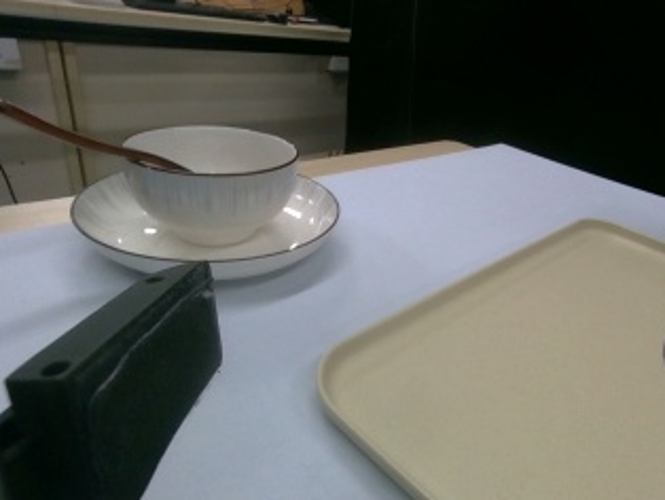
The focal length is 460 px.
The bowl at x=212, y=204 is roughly 10 cm across.
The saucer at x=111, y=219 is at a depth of 32 cm.
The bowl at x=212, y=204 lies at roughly 28 cm from the camera.
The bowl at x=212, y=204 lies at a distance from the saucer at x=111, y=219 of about 10 cm.
